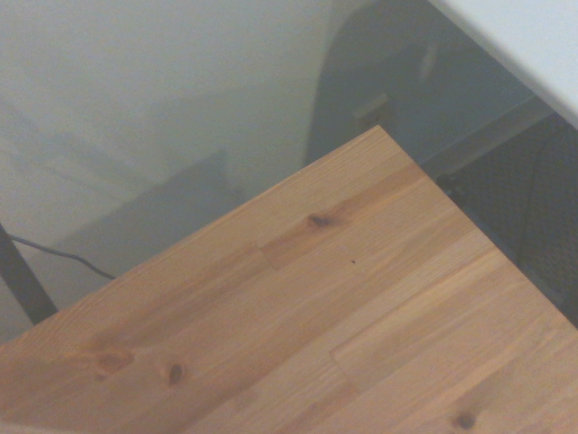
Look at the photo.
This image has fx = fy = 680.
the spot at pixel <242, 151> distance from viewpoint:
111 centimeters.
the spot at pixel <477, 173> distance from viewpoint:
158 centimeters.
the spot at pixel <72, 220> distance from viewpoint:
99 centimeters.
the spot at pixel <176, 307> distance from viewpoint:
62 centimeters.
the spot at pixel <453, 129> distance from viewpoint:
147 centimeters.
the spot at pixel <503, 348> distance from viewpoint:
56 centimeters.
